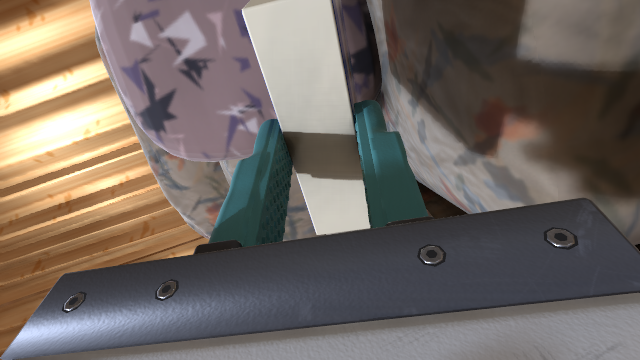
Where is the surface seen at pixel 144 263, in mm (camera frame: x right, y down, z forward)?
(-38, 18, 74)

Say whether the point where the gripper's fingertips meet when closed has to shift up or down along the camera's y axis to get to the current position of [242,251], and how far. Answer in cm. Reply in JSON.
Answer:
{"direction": "down", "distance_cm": 3.7}

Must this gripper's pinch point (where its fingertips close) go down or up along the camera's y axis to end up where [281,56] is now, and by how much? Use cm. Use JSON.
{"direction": "up", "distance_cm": 2.1}

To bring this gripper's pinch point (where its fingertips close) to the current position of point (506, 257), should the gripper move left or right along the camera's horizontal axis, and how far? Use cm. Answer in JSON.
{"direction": "right", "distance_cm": 2.9}

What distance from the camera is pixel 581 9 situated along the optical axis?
0.17 m

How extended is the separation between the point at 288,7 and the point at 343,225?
10.2 centimetres

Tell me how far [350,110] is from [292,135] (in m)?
0.03

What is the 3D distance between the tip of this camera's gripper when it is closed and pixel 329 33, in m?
0.05

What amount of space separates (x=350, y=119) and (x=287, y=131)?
0.085ft

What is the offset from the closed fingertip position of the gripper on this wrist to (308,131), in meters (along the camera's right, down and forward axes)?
(-0.006, 0.003, -0.014)

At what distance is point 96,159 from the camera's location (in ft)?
4.40

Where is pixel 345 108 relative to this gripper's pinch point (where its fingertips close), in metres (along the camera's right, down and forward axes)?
(0.009, -0.005, -0.020)

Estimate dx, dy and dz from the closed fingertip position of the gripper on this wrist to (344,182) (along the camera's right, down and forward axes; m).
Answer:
(0.010, 0.024, 0.002)

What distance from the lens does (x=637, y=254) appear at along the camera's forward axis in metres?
0.05

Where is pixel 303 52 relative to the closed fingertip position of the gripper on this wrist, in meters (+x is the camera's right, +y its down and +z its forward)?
(-0.007, -0.022, -0.033)

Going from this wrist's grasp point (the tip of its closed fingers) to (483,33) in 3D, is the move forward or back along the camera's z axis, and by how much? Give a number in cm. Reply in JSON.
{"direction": "forward", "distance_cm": 5.4}

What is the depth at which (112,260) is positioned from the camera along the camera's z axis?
148.8 centimetres

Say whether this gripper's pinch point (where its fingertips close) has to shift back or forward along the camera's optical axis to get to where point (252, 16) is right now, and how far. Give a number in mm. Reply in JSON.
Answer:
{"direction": "back", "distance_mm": 40}

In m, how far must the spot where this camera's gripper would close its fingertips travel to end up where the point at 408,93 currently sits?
0.20

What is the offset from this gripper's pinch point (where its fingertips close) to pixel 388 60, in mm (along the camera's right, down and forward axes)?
(71, -103, 206)
